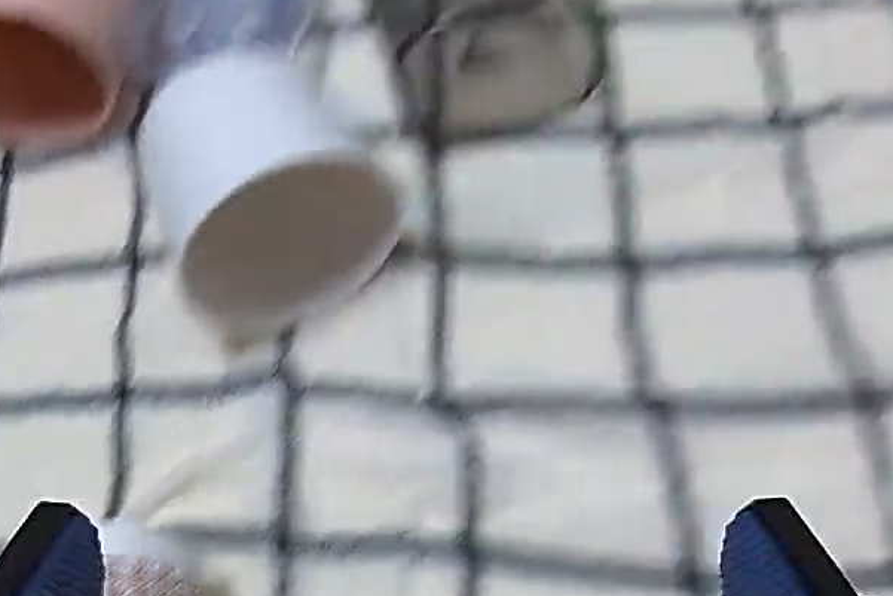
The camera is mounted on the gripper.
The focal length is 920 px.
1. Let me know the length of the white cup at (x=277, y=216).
Around 8 centimetres
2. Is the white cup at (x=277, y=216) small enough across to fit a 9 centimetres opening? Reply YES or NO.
YES
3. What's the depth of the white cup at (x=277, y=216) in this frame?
Around 25 centimetres
